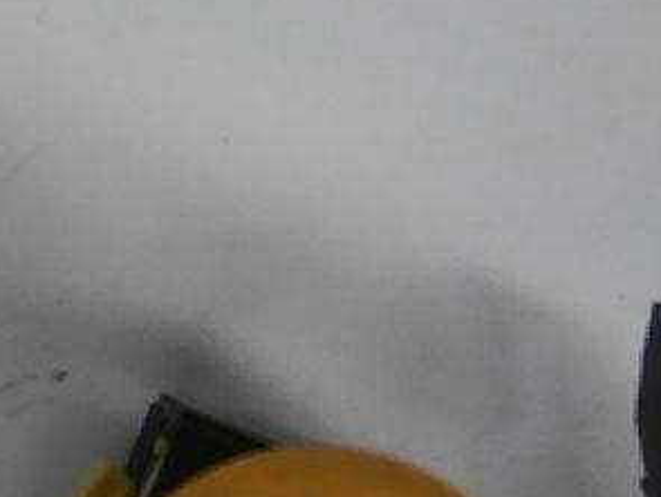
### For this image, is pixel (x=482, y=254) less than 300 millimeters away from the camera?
yep

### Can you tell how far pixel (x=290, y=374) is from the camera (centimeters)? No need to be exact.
about 16 centimeters

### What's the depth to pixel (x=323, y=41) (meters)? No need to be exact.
about 0.17 meters

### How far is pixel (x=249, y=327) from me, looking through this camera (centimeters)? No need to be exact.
about 16 centimeters

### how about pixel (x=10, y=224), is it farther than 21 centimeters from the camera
nope

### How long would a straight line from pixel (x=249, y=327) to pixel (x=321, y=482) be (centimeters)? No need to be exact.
about 8 centimeters

